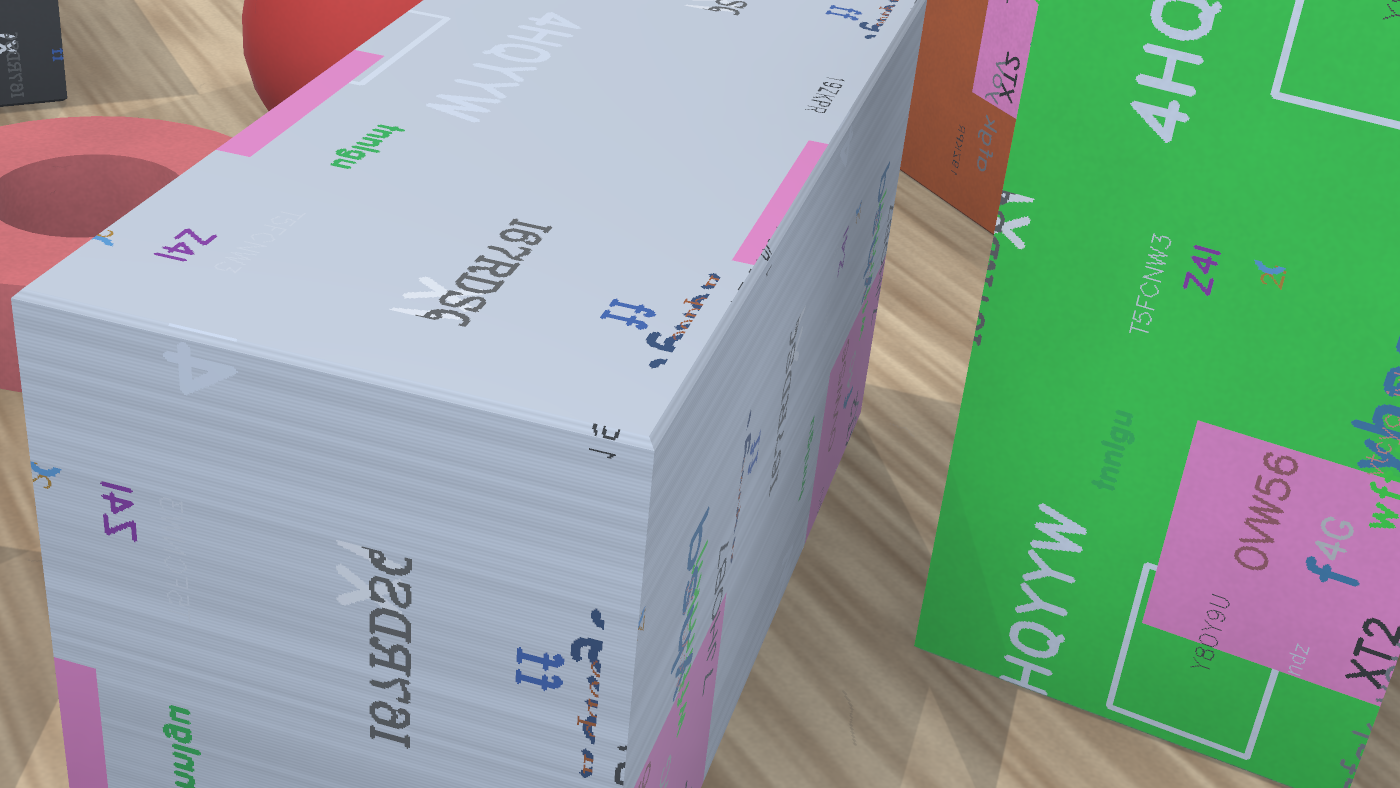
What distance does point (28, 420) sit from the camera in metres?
0.171

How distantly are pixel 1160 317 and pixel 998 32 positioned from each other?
0.152 meters

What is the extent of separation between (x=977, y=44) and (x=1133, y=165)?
6.21 inches

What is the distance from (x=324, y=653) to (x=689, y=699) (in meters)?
0.043

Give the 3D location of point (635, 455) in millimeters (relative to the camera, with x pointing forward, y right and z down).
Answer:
(153, -5, 5)

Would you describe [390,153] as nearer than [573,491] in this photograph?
No

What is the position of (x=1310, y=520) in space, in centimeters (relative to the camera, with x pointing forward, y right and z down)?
(21.3, 7.2, 1.5)

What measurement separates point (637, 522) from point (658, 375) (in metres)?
0.014

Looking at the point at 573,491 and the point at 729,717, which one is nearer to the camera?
the point at 573,491

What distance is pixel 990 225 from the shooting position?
36.3 cm

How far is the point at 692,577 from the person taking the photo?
7.20 inches

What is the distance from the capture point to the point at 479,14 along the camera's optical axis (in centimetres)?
23.6

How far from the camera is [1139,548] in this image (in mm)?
225

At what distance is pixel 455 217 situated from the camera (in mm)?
185

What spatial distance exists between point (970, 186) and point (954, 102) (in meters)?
0.017

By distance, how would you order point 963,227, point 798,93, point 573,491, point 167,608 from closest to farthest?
point 573,491
point 167,608
point 798,93
point 963,227

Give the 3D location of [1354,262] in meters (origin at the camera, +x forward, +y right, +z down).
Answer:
(0.197, 0.071, -0.014)

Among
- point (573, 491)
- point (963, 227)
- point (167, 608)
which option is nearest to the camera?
point (573, 491)

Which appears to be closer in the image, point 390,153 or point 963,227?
point 390,153

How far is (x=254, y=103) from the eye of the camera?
1.268ft

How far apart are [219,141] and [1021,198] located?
16.8 centimetres

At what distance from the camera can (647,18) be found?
0.790ft

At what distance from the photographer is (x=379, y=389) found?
15.8 cm
